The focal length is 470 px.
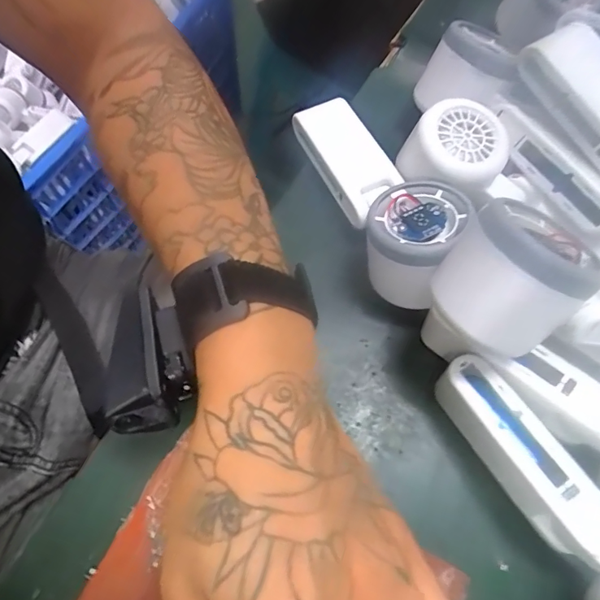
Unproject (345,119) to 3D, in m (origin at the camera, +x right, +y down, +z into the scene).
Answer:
(0.032, -0.126, 0.325)

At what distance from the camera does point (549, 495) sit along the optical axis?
21.3 cm

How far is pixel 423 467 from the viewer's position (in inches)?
10.13

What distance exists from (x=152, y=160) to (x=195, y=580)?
18.8 centimetres

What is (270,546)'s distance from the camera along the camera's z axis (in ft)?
0.49

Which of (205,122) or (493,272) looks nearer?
(493,272)

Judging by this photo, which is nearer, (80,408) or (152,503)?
(152,503)

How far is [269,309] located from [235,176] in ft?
0.27

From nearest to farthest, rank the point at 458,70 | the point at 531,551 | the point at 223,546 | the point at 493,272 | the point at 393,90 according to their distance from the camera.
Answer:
the point at 223,546 < the point at 493,272 < the point at 531,551 < the point at 458,70 < the point at 393,90

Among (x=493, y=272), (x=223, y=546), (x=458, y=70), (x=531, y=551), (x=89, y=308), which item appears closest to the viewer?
(x=223, y=546)

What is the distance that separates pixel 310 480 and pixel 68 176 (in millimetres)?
765

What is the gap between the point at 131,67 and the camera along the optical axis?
25.4 cm

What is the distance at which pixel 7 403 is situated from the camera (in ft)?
1.15

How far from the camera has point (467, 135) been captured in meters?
0.27

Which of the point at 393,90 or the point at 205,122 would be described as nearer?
the point at 205,122

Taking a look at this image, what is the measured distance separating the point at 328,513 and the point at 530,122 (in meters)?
0.25

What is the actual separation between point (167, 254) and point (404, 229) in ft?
0.42

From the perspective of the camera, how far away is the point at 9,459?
348 mm

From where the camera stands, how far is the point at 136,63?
25.4 centimetres

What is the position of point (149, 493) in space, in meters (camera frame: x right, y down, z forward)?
(-0.069, 0.088, 0.212)

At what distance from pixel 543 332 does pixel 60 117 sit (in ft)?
2.60

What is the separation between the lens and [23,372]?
36.5cm

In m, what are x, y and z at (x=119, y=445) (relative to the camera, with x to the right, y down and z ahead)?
(-0.103, 0.083, 0.266)
